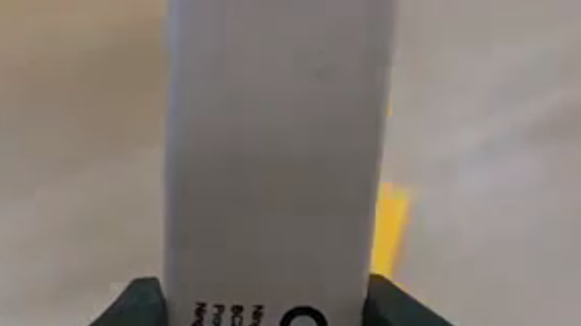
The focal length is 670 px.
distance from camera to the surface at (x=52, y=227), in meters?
It's roughly 0.182 m from the lens.
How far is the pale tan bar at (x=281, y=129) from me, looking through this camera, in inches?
Roughly 3.5 in.
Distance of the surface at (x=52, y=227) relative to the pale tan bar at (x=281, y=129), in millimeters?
116 mm
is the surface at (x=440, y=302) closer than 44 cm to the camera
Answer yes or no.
yes
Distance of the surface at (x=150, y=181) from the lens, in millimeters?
Estimated at 187 mm.
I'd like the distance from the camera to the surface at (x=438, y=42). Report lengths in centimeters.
Depth: 20.2 cm.
